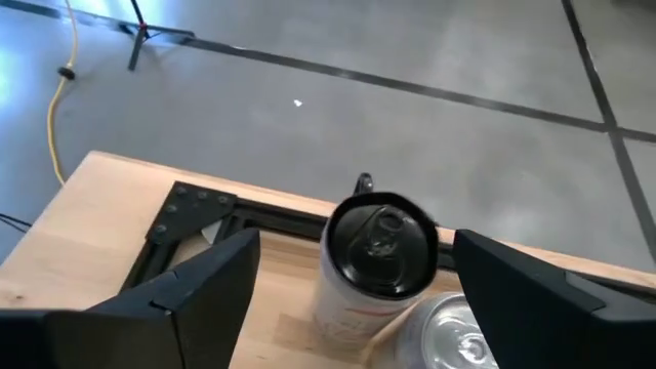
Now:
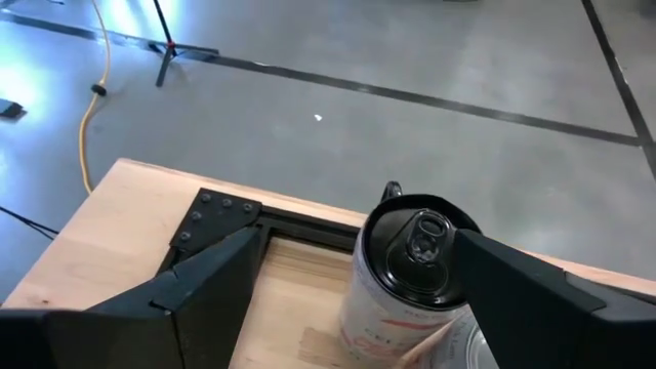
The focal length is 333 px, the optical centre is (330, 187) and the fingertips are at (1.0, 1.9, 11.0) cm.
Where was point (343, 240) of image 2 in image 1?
[317, 230]
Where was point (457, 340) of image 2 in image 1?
[415, 325]
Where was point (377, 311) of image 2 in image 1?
[341, 300]
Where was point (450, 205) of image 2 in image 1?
[409, 203]
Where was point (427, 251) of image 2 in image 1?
[386, 245]
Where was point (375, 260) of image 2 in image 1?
[338, 255]
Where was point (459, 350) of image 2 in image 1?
[416, 333]
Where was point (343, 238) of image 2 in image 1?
[317, 228]
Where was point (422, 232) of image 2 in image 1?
[382, 227]
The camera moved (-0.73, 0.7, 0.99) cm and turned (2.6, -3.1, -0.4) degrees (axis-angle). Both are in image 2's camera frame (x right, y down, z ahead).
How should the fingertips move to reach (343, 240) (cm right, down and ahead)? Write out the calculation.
Match in image 1: (317, 230)
Lens distortion: small
Without the rotation = (317, 230) rotated by (-2.6, 3.1, 0.4) degrees = (335, 245)
Disparity in x = 335 - 343 = -8 px, too small to triangulate
Estimated depth ~ 30.2 cm
Right of the camera = (x - centre x) * depth / focal length = (343 - 330) * 30.2 / 333 = 1.2 cm
Down from the camera = (y - centre y) * depth / focal length = (240 - 187) * 30.2 / 333 = 4.8 cm
From the fingertips = (right, down, depth) - fingertips = (1.2, 4.8, 30.2) - (1.0, 1.9, 11.0) = (0.2, 2.9, 19.2) cm
Between the fingers? no
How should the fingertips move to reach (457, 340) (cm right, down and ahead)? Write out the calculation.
Match in image 1: (415, 325)
Lens distortion: small
Without the rotation = (415, 325) rotated by (-2.6, 3.1, 0.4) degrees = (435, 346)
Disparity in x = 435 - 457 = -22 px
Pixels from centre = 435 - 330 = 105 px
Depth = (focal length * move right - pixels from centre * move ahead) / disparity = (333 * (-0.73) - 105 * 0.99) / (-22) = (-243.09 - 103.95) / (-22) = -347.04 / (-22) = 15.8 cm
Right of the camera ~ 6.1 cm
Down from the camera ~ 7.4 cm
From the fingertips = (right, down, depth) - fingertips = (6.1, 7.4, 15.8) - (1.0, 1.9, 11.0) = (5.1, 5.5, 4.8) cm
Between the fingers? no
